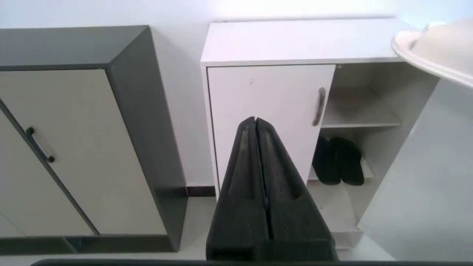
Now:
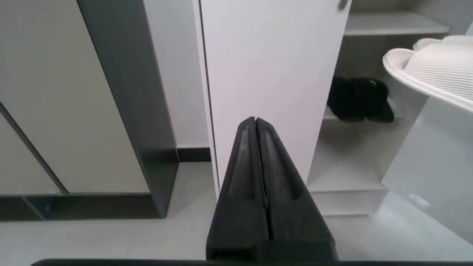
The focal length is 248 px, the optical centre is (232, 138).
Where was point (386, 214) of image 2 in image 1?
[364, 247]
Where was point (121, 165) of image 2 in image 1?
[145, 216]
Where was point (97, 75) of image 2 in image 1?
[133, 161]
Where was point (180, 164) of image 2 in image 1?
[189, 198]
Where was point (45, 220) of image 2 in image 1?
[78, 253]
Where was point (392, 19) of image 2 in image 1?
[360, 110]
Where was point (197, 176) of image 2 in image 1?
[205, 209]
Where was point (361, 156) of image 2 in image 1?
[342, 199]
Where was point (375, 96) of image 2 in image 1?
[349, 161]
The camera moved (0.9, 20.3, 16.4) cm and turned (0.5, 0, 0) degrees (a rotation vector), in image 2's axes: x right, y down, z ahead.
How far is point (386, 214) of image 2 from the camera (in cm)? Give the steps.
Same point in image 1: (364, 247)
Lens distortion: small
Without the rotation = (364, 247) rotated by (-0.5, 0, 0) degrees = (365, 250)
Shift in y = 250 - 214 = 36 px
Pixels from centre = 250 - 138 = 112 px
Depth = (focal length × move down - pixels from centre × move ahead) / shift = (248 × 20.3 - 112 × 16.4) / 36 = (5034.4 - 1836.8) / 36 = 3197.6 / 36 = 88.8 cm
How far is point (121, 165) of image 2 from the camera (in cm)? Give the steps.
Same point in image 1: (145, 216)
Lens distortion: small
Without the rotation = (145, 216) rotated by (-0.5, 0, 0) degrees = (145, 218)
Shift in y = 218 - 165 = 53 px
Pixels from centre = 218 - 138 = 80 px
Depth = (focal length × move down - pixels from centre × move ahead) / shift = (248 × 20.3 - 80 × 16.4) / 53 = (5034.4 - 1312) / 53 = 3722.4 / 53 = 70.2 cm
